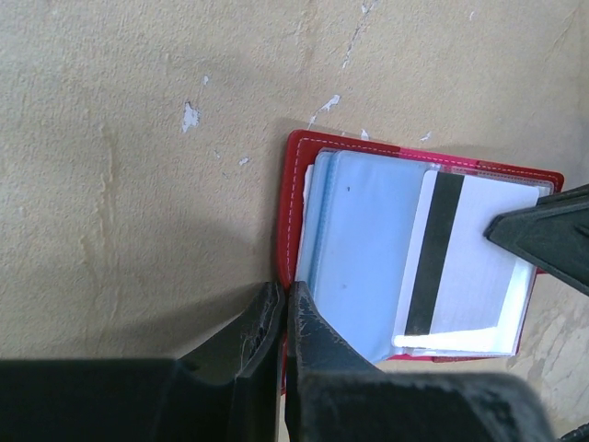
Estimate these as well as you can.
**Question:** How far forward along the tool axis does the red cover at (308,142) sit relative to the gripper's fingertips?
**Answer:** About 37 mm

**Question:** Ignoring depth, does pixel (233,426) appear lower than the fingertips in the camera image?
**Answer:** Yes

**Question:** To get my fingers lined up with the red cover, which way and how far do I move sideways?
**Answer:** 8 mm to the right

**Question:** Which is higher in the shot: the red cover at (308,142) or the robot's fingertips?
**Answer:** The red cover at (308,142)

